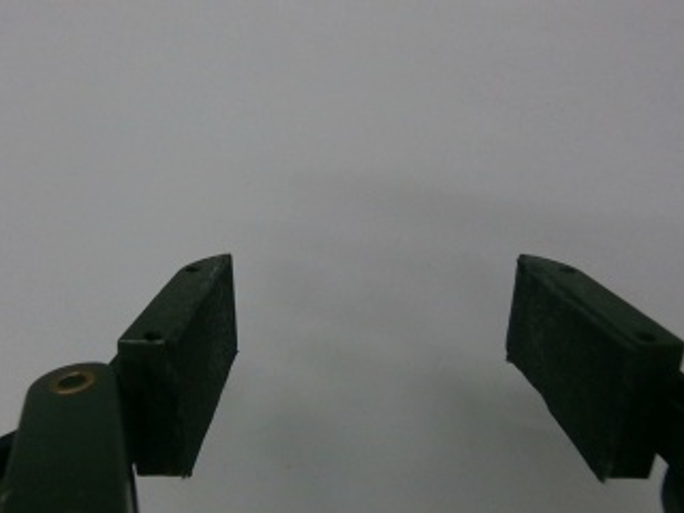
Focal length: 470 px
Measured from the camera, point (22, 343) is 12.9 cm away.
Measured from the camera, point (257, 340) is 12.7 cm away.
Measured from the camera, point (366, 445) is 11.1 cm away.
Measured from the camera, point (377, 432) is 11.2 cm away.
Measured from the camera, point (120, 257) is 14.5 cm away.
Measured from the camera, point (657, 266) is 13.7 cm away.
